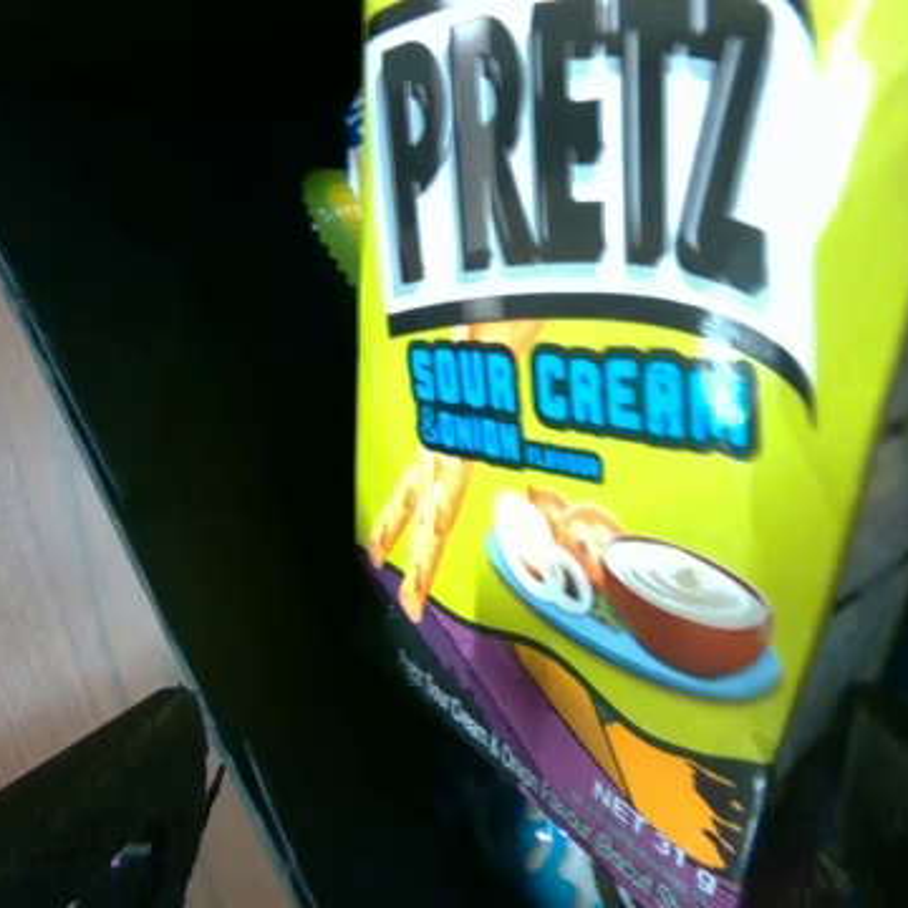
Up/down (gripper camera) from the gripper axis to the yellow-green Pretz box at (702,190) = up
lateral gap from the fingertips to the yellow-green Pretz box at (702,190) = right by 1.7cm
